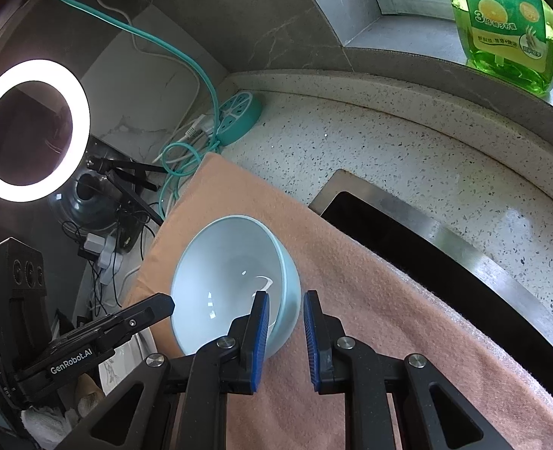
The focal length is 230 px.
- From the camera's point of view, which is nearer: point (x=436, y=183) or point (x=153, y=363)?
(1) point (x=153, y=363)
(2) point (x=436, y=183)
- 1
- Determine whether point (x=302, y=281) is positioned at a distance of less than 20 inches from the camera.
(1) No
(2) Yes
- 2
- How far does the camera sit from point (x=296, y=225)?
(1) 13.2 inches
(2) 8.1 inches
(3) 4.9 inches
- 2
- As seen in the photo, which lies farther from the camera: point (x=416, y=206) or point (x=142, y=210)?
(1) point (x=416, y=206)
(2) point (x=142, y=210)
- 2
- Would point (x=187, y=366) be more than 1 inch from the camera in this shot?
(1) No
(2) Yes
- 2
